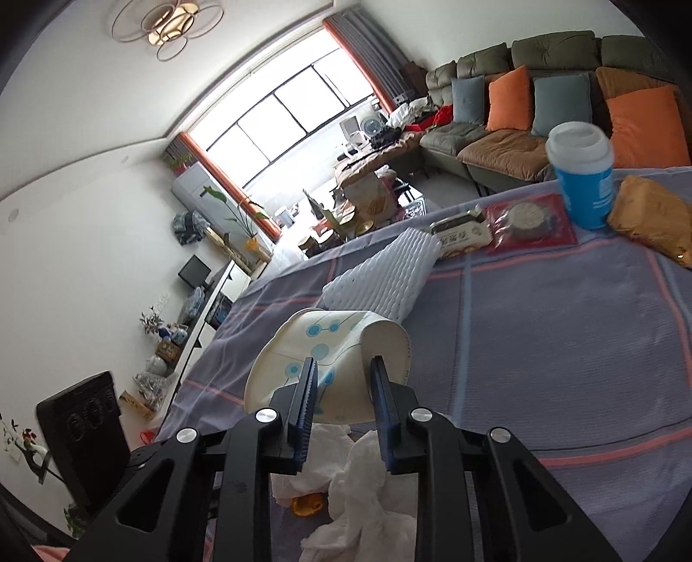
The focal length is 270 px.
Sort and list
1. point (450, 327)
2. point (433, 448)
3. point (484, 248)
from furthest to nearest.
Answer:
point (484, 248), point (450, 327), point (433, 448)

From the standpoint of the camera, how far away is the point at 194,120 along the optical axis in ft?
9.119

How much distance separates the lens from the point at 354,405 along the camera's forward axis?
11.7cm

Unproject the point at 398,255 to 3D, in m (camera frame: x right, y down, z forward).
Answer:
(0.050, -0.038, 0.231)

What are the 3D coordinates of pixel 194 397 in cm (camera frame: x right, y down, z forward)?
(-22.4, 15.1, 33.9)

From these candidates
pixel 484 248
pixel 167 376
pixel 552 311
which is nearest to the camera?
pixel 552 311

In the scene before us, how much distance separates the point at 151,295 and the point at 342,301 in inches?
100.67

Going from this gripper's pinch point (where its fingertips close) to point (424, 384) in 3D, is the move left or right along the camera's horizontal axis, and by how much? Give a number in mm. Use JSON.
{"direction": "right", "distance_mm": 52}

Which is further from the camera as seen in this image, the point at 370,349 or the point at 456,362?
the point at 456,362

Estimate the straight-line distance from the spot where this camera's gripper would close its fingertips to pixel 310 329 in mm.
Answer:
40

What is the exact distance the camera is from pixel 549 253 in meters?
0.156

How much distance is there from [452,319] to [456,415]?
2.85 inches

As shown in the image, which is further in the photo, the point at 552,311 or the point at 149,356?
the point at 149,356

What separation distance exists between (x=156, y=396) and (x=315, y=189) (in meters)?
4.092

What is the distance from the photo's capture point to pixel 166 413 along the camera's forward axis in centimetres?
135.7

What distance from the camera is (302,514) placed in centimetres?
12.0

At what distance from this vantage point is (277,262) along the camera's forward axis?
314.2 centimetres

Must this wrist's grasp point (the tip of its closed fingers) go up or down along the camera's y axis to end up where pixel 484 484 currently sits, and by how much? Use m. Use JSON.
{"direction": "down", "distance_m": 0.019}

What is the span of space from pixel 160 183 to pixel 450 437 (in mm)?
4039

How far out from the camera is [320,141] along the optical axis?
412.7cm

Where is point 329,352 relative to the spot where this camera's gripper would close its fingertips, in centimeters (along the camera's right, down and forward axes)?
(-0.7, -0.8, 0.6)

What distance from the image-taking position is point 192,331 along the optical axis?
1930mm

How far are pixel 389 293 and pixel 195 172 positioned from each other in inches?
145.44

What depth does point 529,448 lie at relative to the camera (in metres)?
0.093

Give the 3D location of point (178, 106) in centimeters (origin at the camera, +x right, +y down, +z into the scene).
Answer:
(-198.5, -232.4, 213.1)

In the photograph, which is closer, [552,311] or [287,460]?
[287,460]

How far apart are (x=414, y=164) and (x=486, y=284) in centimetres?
224.7
